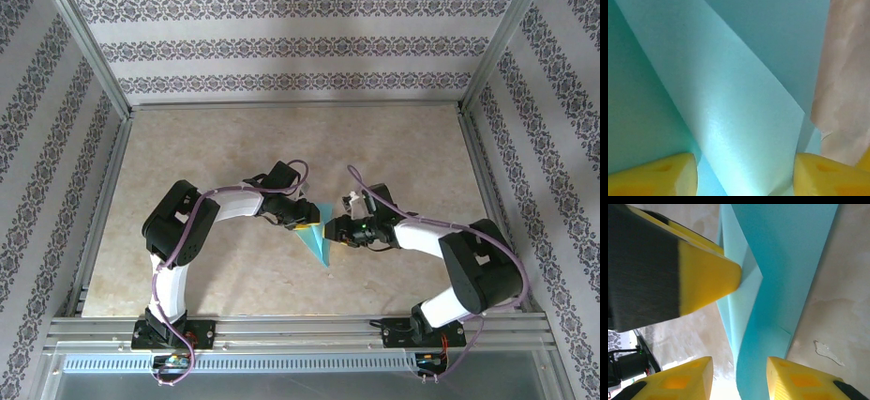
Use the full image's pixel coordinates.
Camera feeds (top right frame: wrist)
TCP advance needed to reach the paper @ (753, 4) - 1.7cm.
